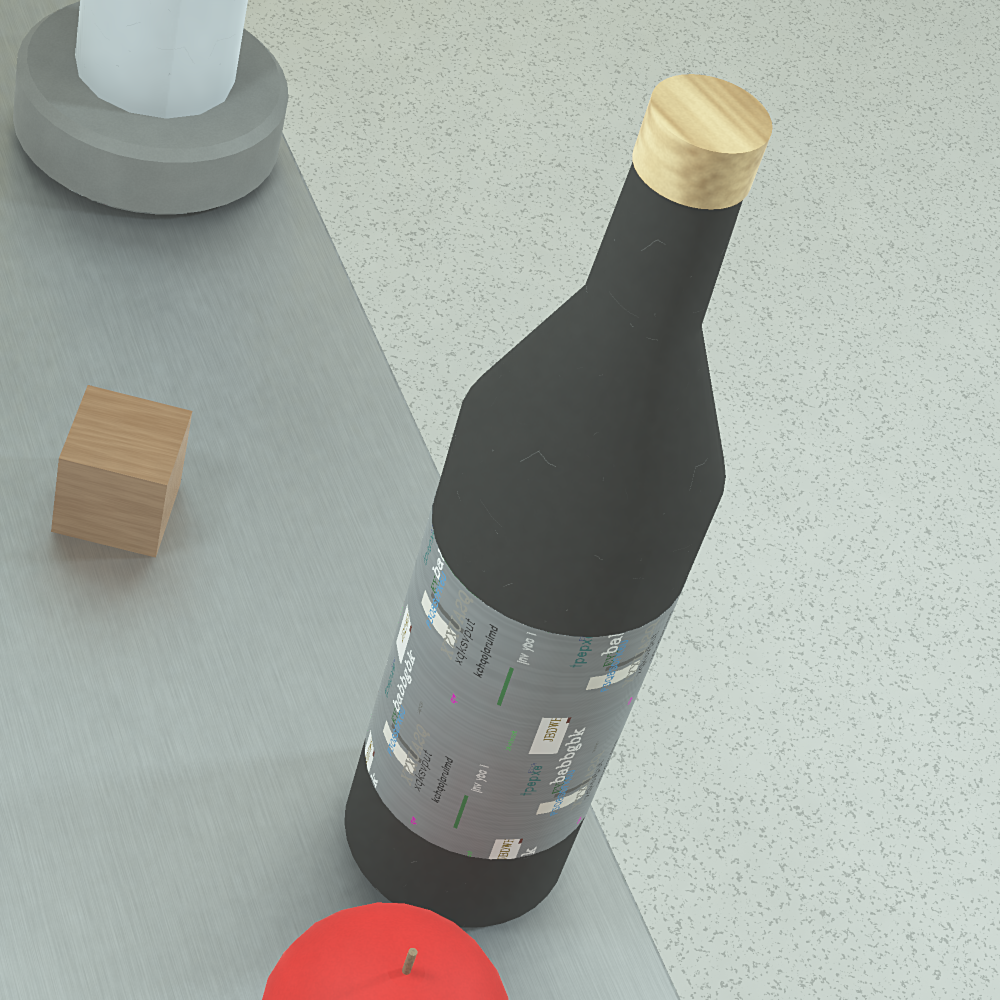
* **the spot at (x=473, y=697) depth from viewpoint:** 0.62 metres.
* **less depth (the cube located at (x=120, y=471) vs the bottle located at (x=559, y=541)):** The bottle.
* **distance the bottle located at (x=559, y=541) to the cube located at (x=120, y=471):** 0.24 metres.
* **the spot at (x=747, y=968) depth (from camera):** 1.51 metres.
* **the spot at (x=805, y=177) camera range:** 2.16 metres.
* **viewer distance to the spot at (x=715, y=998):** 1.49 metres.
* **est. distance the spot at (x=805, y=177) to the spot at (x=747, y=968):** 0.93 metres.
